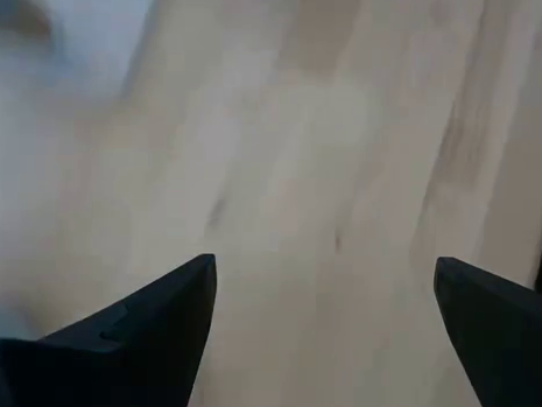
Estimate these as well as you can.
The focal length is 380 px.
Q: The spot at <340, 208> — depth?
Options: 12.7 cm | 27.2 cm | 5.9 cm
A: 27.2 cm
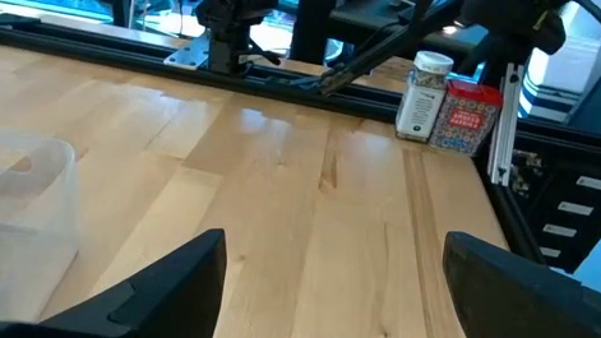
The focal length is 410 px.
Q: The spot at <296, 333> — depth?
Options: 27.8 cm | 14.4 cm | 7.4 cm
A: 27.8 cm
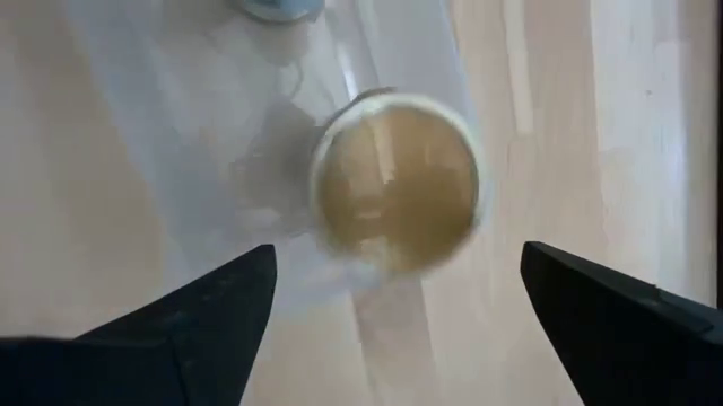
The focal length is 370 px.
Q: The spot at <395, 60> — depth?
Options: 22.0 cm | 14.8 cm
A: 22.0 cm
